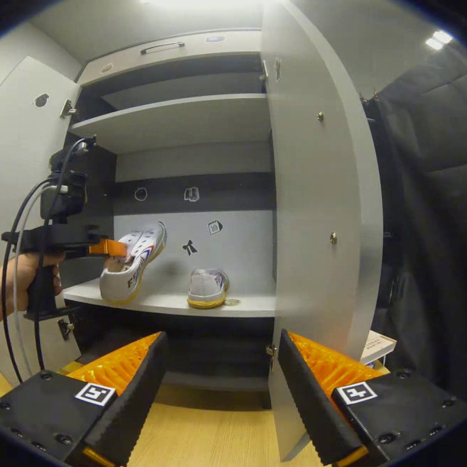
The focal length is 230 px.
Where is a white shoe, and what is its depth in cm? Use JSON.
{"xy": [208, 277], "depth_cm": 38.3}
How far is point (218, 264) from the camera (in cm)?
63.9
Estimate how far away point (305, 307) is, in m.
0.191
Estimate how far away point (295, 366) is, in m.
0.104
